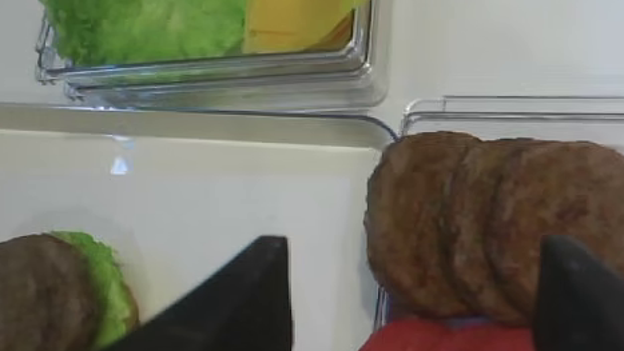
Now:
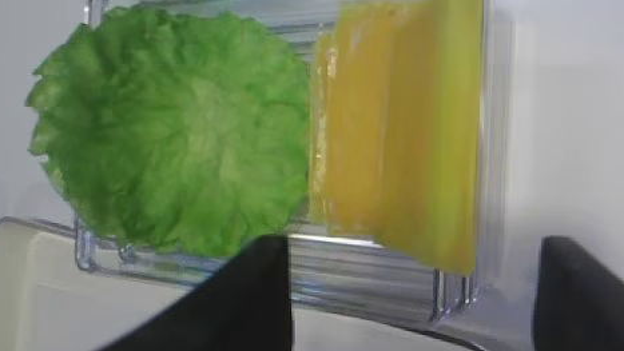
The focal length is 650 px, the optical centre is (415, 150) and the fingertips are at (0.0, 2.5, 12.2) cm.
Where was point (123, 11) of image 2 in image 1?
out of view
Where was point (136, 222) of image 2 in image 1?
[91, 53]
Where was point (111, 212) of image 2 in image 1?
[75, 36]
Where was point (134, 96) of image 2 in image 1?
out of view
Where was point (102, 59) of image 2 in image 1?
out of view
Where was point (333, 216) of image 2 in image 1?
[263, 44]
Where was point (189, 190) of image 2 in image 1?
[138, 40]
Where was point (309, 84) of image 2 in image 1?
out of view
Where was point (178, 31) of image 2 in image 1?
out of view
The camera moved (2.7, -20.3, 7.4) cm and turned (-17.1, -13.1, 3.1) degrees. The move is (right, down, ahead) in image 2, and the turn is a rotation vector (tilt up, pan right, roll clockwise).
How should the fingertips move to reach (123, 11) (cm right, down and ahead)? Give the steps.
In image 1: out of view, so can't triangulate
Depth ≈ 31.9 cm
Right of the camera = (x - centre x) × depth / focal length = (123 - 415) × 31.9 / 650 = -14.3 cm
Down from the camera = (y - centre y) × depth / focal length = (11 - 150) × 31.9 / 650 = -6.8 cm
From the fingertips = (right, down, depth) - fingertips = (-14.3, -6.8, 31.9) - (0.0, 2.5, 12.2) = (-14.3, -9.3, 19.7) cm
Would the fingertips close on that exact spot? no
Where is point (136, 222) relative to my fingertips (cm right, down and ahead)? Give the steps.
In image 1: (91, 53)
Lens distortion: small
Without the rotation = (91, 53) rotated by (17.1, 13.1, -3.1) degrees = (232, -129)
Shift in y = -129 - 222 = -351 px
Pixels from centre = -129 - 150 = -279 px
Depth = (focal length × move down - pixels from centre × move ahead) / shift = (650 × (-20.3) - (-279) × 7.4) / (-351) = (-13195 - (-2064.6)) / (-351) = -11130.4 / (-351) = 31.7 cm
Right of the camera ≈ -13.4 cm
Down from the camera ≈ 3.4 cm
From the fingertips = (right, down, depth) - fingertips = (-13.4, 3.4, 31.7) - (0.0, 2.5, 12.2) = (-13.4, 0.9, 19.5) cm
Would the fingertips close on that exact spot? no
